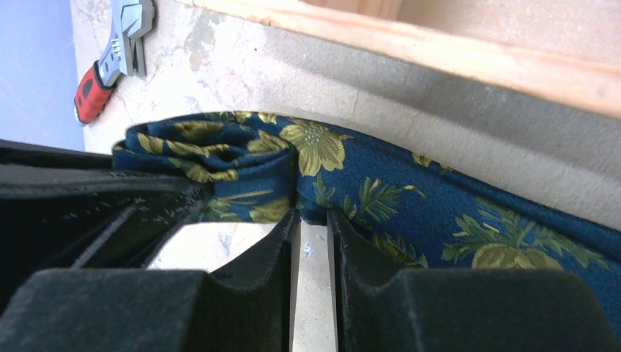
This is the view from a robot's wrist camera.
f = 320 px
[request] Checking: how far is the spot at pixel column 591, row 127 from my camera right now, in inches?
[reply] 3.4 in
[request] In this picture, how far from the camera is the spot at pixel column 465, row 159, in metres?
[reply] 0.110 m
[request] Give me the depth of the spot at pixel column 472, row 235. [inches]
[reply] 4.0 in
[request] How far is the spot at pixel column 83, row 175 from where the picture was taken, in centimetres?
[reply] 10.5 cm
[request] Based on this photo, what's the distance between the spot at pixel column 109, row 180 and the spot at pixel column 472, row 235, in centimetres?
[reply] 12.2 cm
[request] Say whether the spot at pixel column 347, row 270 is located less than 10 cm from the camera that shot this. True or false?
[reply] True
